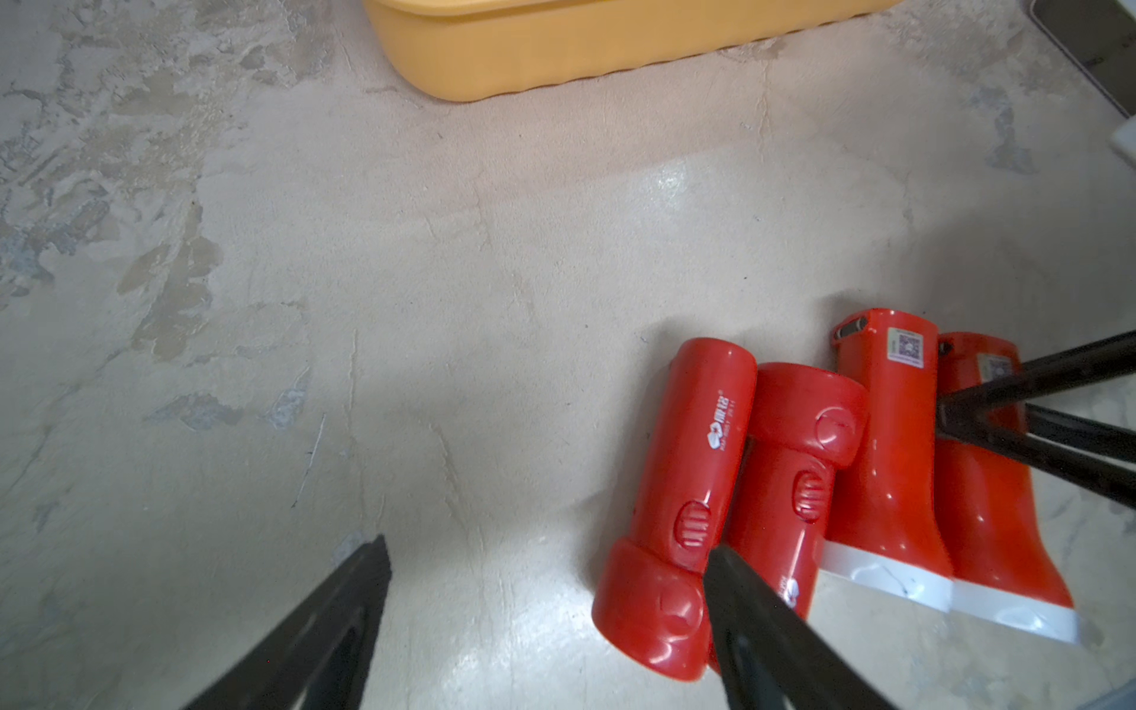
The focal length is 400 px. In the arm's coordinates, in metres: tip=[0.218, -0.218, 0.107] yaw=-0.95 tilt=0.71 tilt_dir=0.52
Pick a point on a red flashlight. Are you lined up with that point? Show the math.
Red flashlight: at (648, 607)
Spot straight below the gripper: (536, 510)
Offset right in the picture ≈ 0.040 m
Offset up in the picture ≈ -0.027 m
Picture right, in the arm's axes = (cos(yaw), sin(yaw)) = (cos(-0.95), sin(-0.95)) = (0.582, -0.813)
Picture up, in the arm's axes = (-sin(yaw), cos(yaw)) = (0.813, 0.582)
Move = offset right * picture right + offset up * picture up = 0.040 * (0.582, -0.813) + (-0.027) * (0.813, 0.582) = (0.001, -0.048) m
Target = tip + move = (0.218, -0.218) + (0.001, -0.048) = (0.219, -0.266) m
Distance to move = sqrt(0.001^2 + (-0.048)^2) = 0.048 m
Lined up (within 0.02 m)? 0.048 >= 0.02, so no
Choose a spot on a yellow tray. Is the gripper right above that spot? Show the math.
Yellow tray: at (471, 50)
Spot straight below the gripper: (536, 510)
Offset right in the picture ≈ -0.031 m
Offset up in the picture ≈ 0.181 m
Picture right, in the arm's axes = (cos(yaw), sin(yaw)) = (cos(-0.95), sin(-0.95)) = (0.582, -0.813)
Picture up, in the arm's axes = (-sin(yaw), cos(yaw)) = (0.813, 0.582)
Move = offset right * picture right + offset up * picture up = -0.031 * (0.582, -0.813) + 0.181 * (0.813, 0.582) = (0.129, 0.131) m
Target = tip + move = (0.218, -0.218) + (0.129, 0.131) = (0.347, -0.087) m
Distance to move = sqrt(0.129^2 + 0.131^2) = 0.184 m
Lined up (within 0.02 m)? 0.184 >= 0.02, so no
